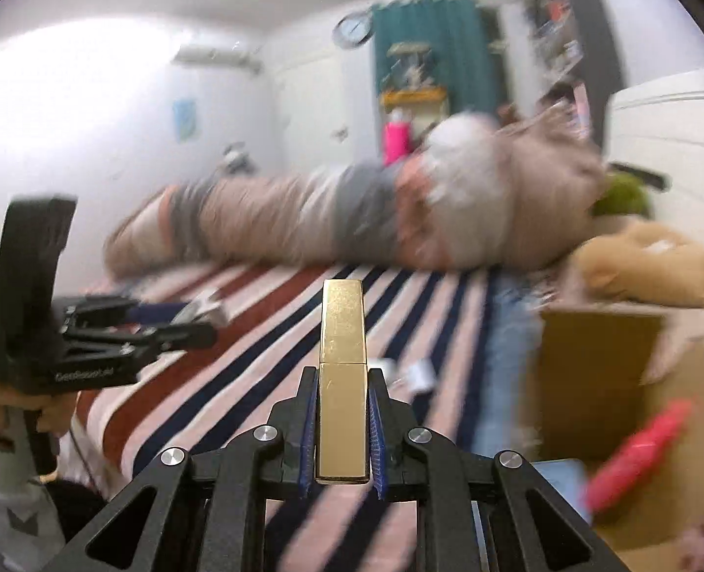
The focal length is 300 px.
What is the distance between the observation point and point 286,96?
312.0 cm

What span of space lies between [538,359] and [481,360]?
205 mm

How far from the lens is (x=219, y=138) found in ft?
8.511

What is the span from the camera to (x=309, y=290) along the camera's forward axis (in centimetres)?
67.5

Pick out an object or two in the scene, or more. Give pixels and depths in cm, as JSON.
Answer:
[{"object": "slim gold box", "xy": [342, 383], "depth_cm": 10.7}]

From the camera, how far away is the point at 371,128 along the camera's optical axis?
2945 mm

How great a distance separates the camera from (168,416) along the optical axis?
13.22 inches

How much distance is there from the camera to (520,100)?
2.147m

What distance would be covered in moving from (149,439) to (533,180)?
0.793 metres

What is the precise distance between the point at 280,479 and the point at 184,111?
309.3 cm

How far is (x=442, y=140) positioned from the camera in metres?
0.600

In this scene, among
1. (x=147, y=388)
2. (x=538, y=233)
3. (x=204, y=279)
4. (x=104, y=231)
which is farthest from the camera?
(x=104, y=231)

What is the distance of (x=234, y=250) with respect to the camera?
32.39 inches

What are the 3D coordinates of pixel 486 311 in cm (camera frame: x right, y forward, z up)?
(25.1, 52.5, -4.5)

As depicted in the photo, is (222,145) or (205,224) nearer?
(205,224)

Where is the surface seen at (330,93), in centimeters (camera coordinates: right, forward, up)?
(-21.7, 291.0, 218.4)

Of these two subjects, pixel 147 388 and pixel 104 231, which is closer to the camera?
pixel 147 388

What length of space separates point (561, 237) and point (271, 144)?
11.365 ft
